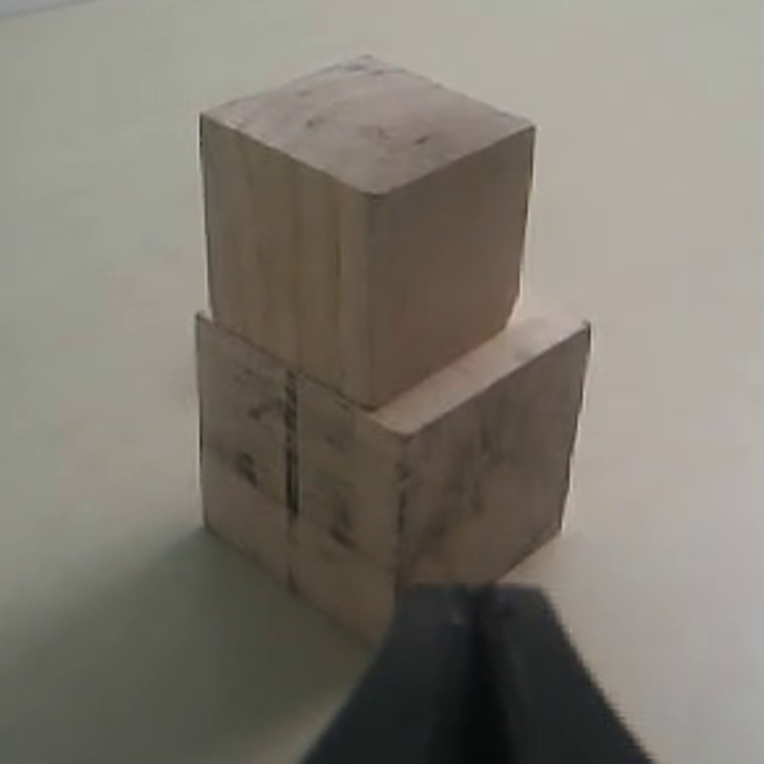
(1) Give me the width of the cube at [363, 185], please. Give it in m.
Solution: 0.082 m
